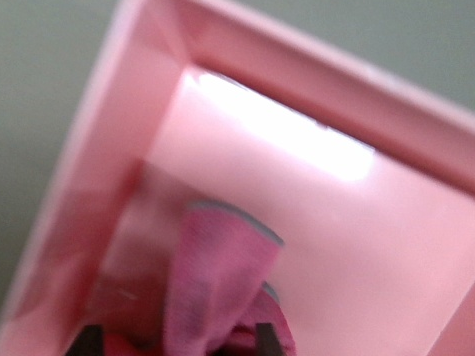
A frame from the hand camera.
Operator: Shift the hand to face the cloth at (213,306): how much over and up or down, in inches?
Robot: right by 0.6 in and up by 0.2 in
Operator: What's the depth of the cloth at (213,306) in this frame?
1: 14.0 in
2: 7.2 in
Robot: 2: 7.2 in
